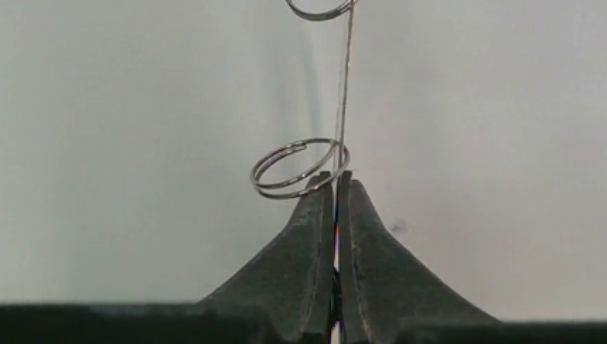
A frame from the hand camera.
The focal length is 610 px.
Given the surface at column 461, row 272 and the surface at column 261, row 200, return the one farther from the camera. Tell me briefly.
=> The surface at column 461, row 272, I'd say.
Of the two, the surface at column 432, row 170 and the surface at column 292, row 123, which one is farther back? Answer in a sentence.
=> The surface at column 432, row 170 is the more distant one.
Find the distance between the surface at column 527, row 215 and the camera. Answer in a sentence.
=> That's 37.6 centimeters.
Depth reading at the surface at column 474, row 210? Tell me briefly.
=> About 34.8 centimeters.
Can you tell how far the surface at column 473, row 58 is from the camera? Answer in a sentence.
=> I'd say 38.6 centimeters.
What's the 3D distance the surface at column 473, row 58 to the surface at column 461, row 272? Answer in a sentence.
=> It comes to 14.1 centimeters.
